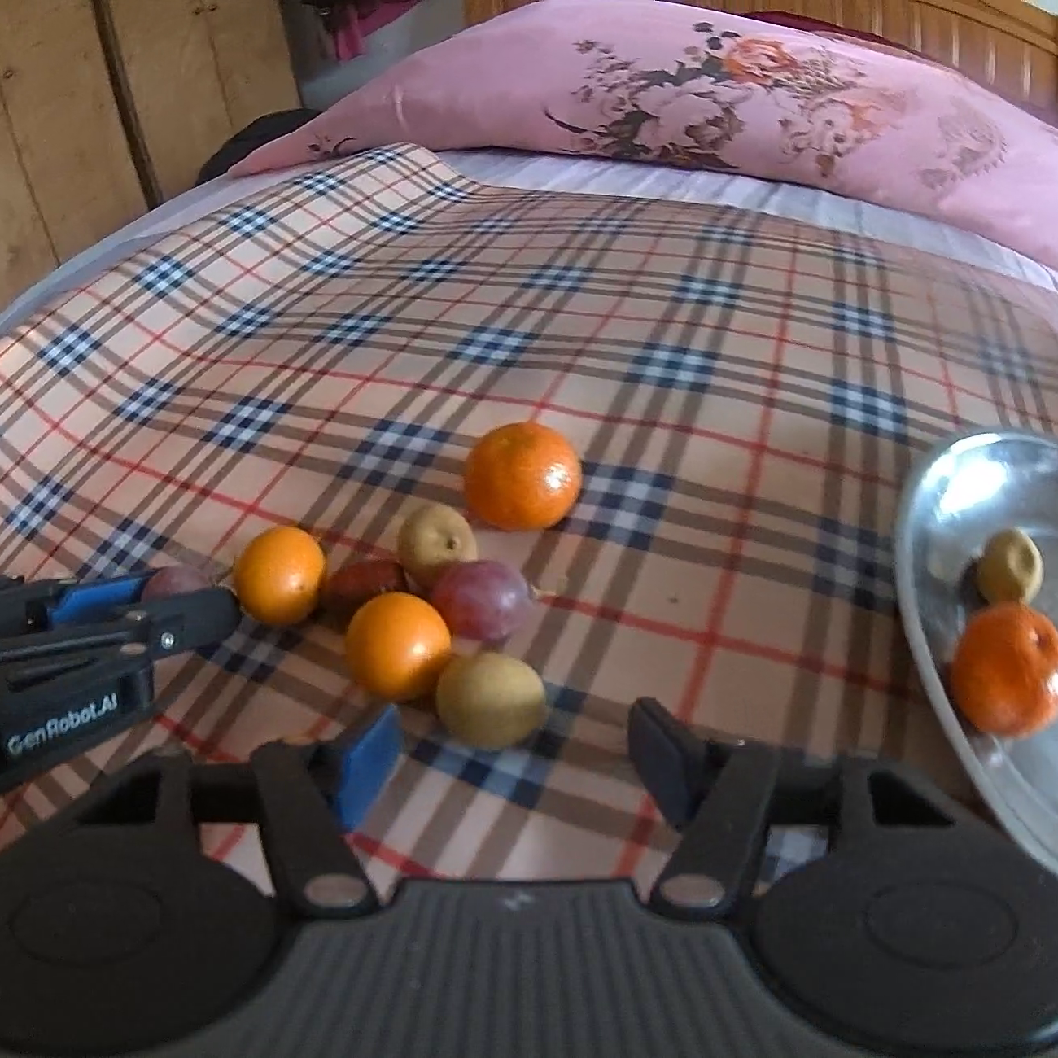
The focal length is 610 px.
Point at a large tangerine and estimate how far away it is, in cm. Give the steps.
Pixel: (521, 477)
Edge pixels: (463, 476), (582, 476)
Apparent size = 582 − 463 = 119 px
Real size ≈ 4.2 cm
Depth = focal length × real size ÷ apparent size = 610 × 4.2 ÷ 119 = 21.5 cm
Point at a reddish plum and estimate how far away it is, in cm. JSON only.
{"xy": [479, 598], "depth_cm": 18.1}
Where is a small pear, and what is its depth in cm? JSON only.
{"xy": [1010, 565], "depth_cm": 16.2}
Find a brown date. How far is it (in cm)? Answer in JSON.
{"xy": [365, 580], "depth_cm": 19.7}
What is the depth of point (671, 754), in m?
0.104
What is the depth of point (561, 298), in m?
0.352
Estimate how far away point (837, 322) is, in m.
0.302
